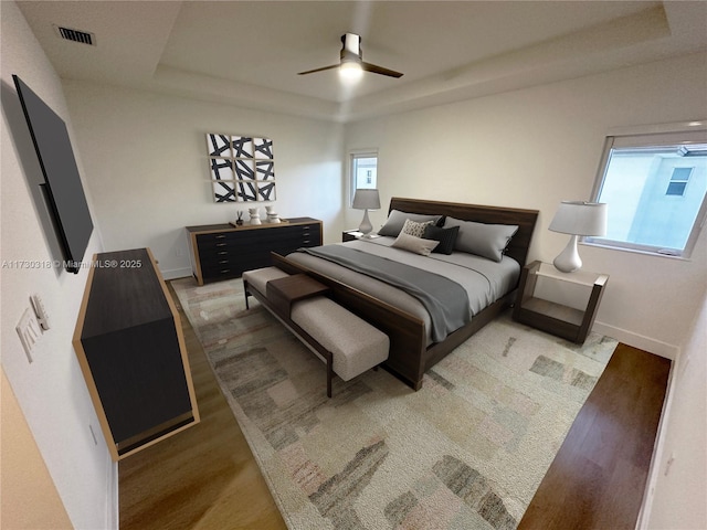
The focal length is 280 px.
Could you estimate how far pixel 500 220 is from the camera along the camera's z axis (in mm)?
3305

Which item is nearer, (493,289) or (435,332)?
(435,332)

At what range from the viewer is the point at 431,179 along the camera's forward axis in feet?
13.1

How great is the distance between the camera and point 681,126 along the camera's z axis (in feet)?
7.15

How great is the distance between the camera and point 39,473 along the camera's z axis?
29.1 inches

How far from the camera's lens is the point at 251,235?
4051 mm

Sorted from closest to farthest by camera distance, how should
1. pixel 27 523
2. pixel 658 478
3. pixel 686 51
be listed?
pixel 27 523 < pixel 658 478 < pixel 686 51

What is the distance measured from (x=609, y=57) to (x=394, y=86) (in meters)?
2.11

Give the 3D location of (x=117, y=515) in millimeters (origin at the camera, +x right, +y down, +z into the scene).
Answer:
(-1067, 1131, 1282)

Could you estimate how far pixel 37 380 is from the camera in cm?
83

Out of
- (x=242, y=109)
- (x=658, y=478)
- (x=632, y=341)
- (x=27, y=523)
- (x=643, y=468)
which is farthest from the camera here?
(x=242, y=109)

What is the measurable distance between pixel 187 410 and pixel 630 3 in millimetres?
3778

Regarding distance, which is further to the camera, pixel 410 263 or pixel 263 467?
pixel 410 263

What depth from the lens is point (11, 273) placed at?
799mm

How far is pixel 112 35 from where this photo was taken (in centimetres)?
193

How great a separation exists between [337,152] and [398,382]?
4316 mm

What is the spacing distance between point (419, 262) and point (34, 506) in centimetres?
267

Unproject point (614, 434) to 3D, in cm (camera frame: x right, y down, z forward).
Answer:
(162, 105, 175)

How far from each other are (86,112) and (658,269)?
5.77 meters

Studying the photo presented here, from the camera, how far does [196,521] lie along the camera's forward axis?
50.3 inches

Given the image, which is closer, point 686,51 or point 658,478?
point 658,478

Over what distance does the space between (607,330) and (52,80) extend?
5388 millimetres

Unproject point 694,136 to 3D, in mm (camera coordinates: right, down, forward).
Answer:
(2601, -982, 2164)
